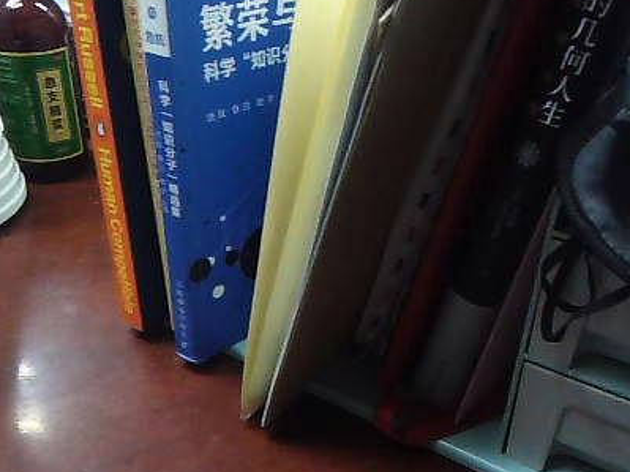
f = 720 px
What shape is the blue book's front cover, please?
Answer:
The blue book's front cover is rectangular.
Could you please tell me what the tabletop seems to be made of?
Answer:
Polished wood, it seems.
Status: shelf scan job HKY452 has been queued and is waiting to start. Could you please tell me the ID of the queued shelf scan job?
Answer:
HKY452
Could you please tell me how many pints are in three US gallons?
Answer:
24 US pints
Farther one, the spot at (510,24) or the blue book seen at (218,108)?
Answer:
The blue book seen at (218,108).
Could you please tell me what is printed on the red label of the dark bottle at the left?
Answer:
The label on that bottle is actually mostly green, with a yellowish panel bearing Chinese characters.
